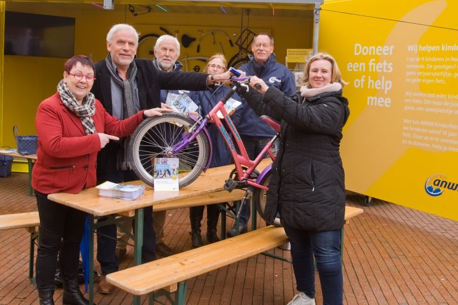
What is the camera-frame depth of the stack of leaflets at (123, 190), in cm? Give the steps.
Opposite edges: (95, 187), (143, 193)
True size across the view ≈ 29.9 cm
Size in pixels = √((143 - 95)² + (193 - 187)²) = 48 px
Focal length ≈ 530 px
Distance = focal length × true size / size in pixels = 530 × 29.9 / 48 = 330.1 cm
